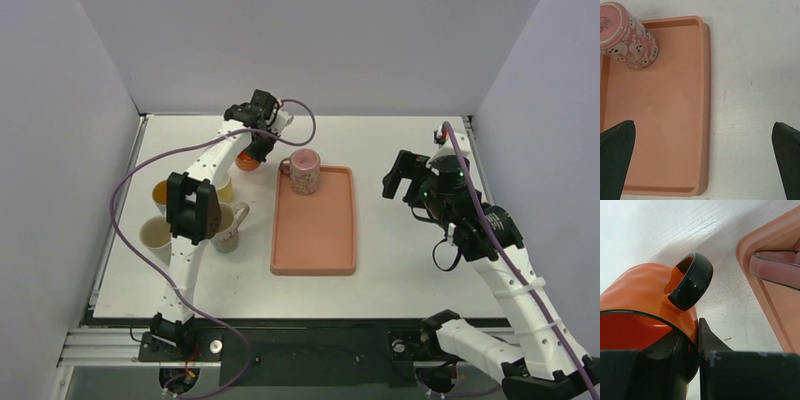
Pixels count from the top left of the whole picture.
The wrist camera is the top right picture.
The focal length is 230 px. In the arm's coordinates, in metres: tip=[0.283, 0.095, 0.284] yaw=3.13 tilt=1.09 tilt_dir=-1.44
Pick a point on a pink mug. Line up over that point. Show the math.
Pink mug: at (621, 36)
Going straight down, the gripper lands at: (748, 140)
Gap right in the picture ≈ -0.182 m
Gap up in the picture ≈ 0.160 m
Picture right, in the arm's axes = (cos(yaw), sin(yaw)) = (cos(3.13), sin(3.13)) = (-1.000, 0.012)
Picture up, in the arm's axes = (-sin(yaw), cos(yaw)) = (-0.012, -1.000)
Move = gap right × picture right + gap up × picture up = -0.182 × (-1.000, 0.012) + 0.160 × (-0.012, -1.000) = (0.180, -0.162) m
New position = tip + move = (0.283, 0.095) + (0.180, -0.162) = (0.463, -0.067) m
Length of the move = √(0.180² + (-0.162)²) = 0.242 m
Lined up before the move (within 0.02 m)? 0.242 ≥ 0.02, so no
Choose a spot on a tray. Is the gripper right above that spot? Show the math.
Tray: at (668, 134)
Going straight down, the gripper lands at: (748, 140)
Gap right in the picture ≈ -0.148 m
Gap up in the picture ≈ 0.010 m
Picture right, in the arm's axes = (cos(yaw), sin(yaw)) = (cos(3.13), sin(3.13)) = (-1.000, 0.012)
Picture up, in the arm's axes = (-sin(yaw), cos(yaw)) = (-0.012, -1.000)
Move = gap right × picture right + gap up × picture up = -0.148 × (-1.000, 0.012) + 0.010 × (-0.012, -1.000) = (0.148, -0.012) m
New position = tip + move = (0.283, 0.095) + (0.148, -0.012) = (0.431, 0.083) m
Length of the move = √(0.148² + (-0.012)²) = 0.148 m
Lined up (within 0.02 m)? 0.148 ≥ 0.02, so no
